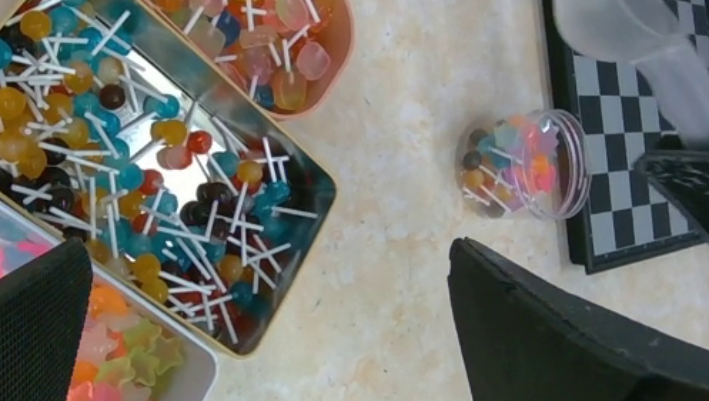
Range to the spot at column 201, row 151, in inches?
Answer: Somewhere near 13.3 in.
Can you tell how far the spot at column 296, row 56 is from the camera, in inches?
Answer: Its depth is about 14.5 in.
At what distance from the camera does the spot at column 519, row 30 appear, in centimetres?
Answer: It's roughly 56.3 cm from the lens.
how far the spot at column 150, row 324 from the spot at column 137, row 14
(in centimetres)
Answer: 15.6 cm or so.
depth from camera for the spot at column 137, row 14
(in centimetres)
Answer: About 28.8 cm from the camera.
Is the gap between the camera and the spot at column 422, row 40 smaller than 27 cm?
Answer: No.
